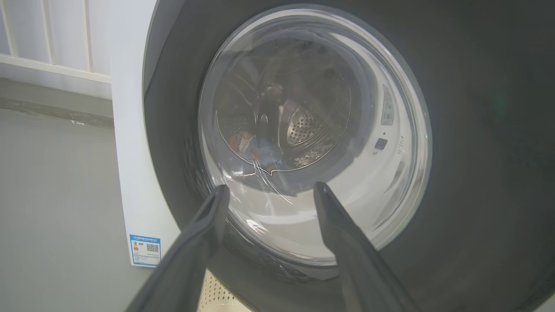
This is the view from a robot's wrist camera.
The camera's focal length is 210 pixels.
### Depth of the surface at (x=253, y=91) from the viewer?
36.8 cm

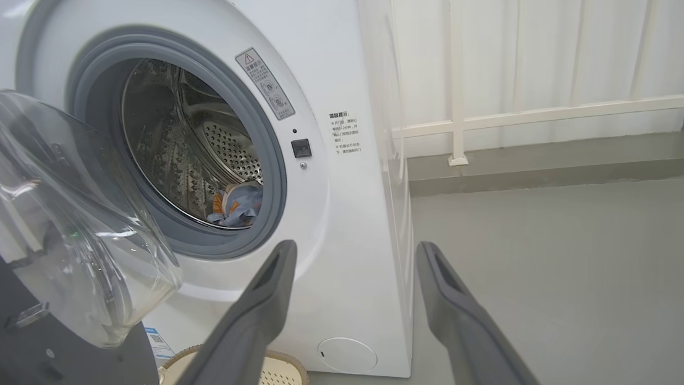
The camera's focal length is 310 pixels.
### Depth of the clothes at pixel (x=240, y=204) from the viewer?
55.8 cm

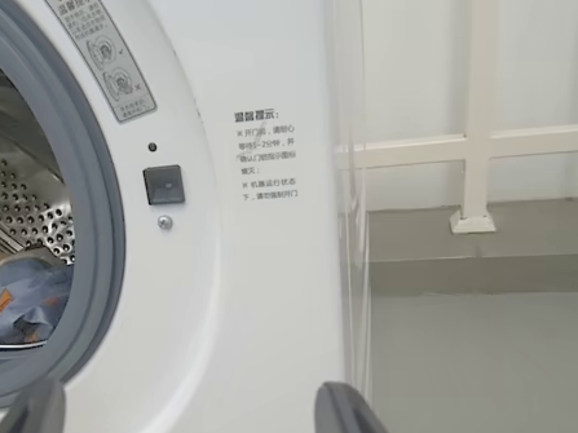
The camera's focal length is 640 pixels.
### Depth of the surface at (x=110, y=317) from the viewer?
38.0 cm

